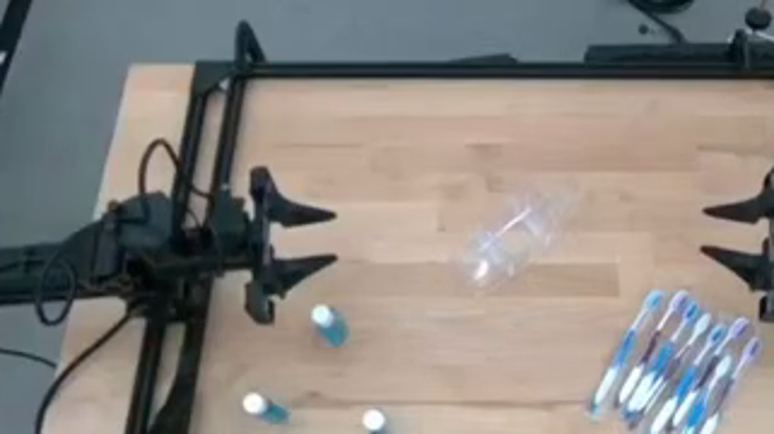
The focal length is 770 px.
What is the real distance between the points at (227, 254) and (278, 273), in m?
0.058
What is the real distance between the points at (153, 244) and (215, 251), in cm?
7.1
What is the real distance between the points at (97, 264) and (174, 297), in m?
0.110
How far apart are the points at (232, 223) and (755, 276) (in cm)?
57.5
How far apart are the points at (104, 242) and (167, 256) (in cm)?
9.1
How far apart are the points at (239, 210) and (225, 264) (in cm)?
8.0
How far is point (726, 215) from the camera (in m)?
0.897
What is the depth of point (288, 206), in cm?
89.2
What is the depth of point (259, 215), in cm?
89.7
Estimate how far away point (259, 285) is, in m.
0.831
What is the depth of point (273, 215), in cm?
91.0
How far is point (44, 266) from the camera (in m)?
0.855
